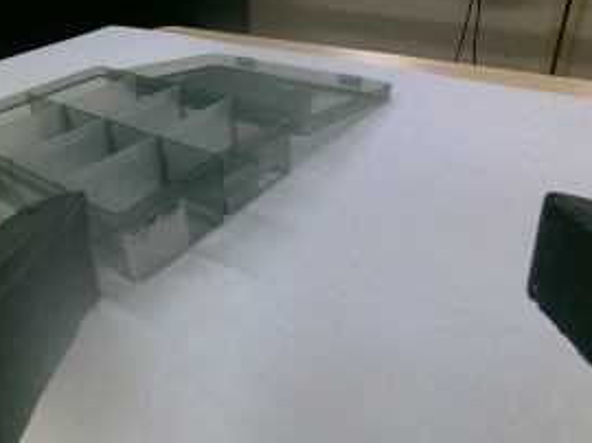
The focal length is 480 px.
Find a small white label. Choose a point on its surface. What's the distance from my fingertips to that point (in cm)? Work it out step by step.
Where the fingertips would meet: at (304, 207), depth ≈ 11.2 cm
Small white label: at (156, 240), depth ≈ 22.0 cm
Ahead = object depth - fingertip depth = 22.0 - 11.2 = 10.8 cm
Right of the fingertips ≈ -6.0 cm
Down from the fingertips ≈ 2.2 cm
Distance = sqrt(ahead^2 + right^2 + down^2) = sqrt(10.8^2 + (-6.0)^2 + 2.2^2) = 12.5 cm
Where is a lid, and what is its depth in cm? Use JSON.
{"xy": [316, 97], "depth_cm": 40.2}
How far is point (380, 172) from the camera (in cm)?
29.7
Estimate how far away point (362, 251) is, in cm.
23.3
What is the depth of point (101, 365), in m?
0.186
